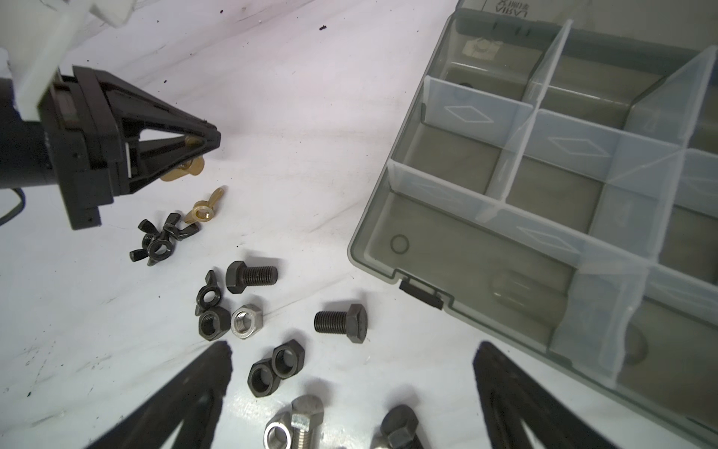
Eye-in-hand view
<question>After a quarter turn clockwise of the image, which of the brass wing nut located at (x=203, y=211) or the black nut located at (x=288, y=354) lies closer to the left edge? Return JSON.</question>
<answer>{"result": "the black nut"}</answer>
<question>Of two statements, 'the brass wing nut located at (x=203, y=211) is left of the centre' and 'the brass wing nut located at (x=203, y=211) is right of the centre', which is false, the first or the second? Return JSON.</question>
<answer>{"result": "the second"}</answer>
<question>Which half of the frame is the better place to drop a tool that must not touch the silver nut located at (x=248, y=315), right or left? Return JSON.</question>
<answer>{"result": "right"}</answer>
<question>If you were aiming the camera, would you swing it left or right to put the silver nut located at (x=248, y=315) dead centre? Return JSON.</question>
<answer>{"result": "left"}</answer>
<question>Dragging the brass wing nut located at (x=203, y=211) to the left in the image: away from the centre or toward the centre? Return JSON.</question>
<answer>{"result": "away from the centre"}</answer>
